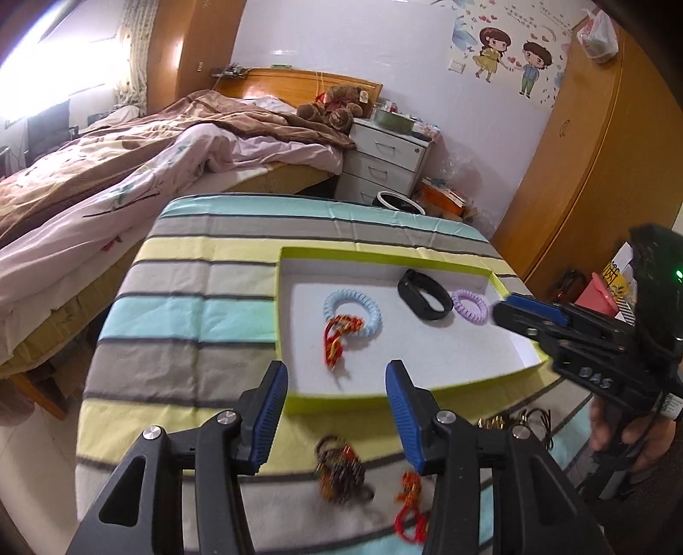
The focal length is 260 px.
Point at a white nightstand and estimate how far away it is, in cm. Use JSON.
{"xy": [387, 160], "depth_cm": 115.9}
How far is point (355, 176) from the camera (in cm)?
127.6
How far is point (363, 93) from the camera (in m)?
1.196
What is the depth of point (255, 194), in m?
0.360
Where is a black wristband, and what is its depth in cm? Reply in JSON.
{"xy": [413, 280], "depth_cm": 28.8}
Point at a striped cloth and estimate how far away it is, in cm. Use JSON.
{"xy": [188, 336], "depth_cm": 18.0}
